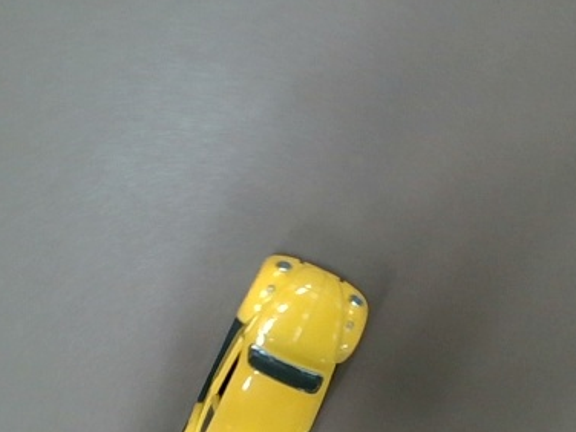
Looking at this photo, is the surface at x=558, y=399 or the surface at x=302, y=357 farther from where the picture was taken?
surface at x=558, y=399
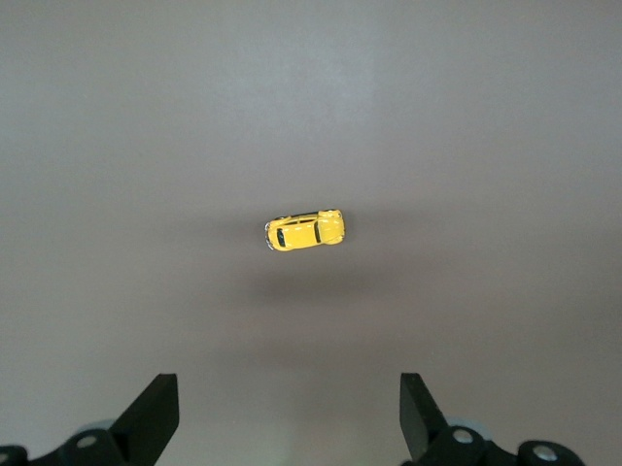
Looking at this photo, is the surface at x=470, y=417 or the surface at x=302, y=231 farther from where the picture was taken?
surface at x=470, y=417
